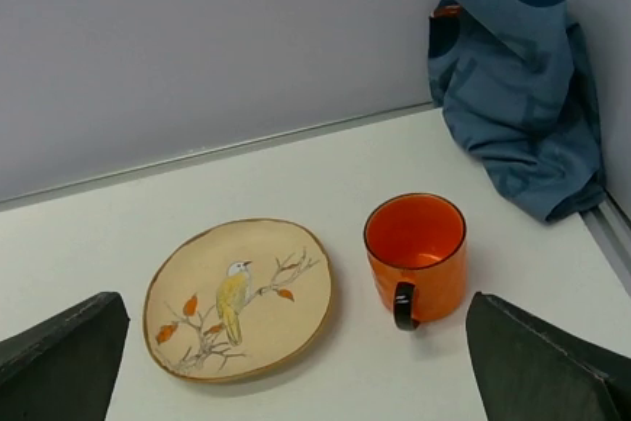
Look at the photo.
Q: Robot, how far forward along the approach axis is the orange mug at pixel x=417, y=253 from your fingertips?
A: 25.6 cm.
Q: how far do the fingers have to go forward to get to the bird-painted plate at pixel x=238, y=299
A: Close to 23.9 cm.
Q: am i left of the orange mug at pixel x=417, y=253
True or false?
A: true
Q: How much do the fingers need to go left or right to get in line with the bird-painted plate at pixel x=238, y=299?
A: That's 5.6 cm left.
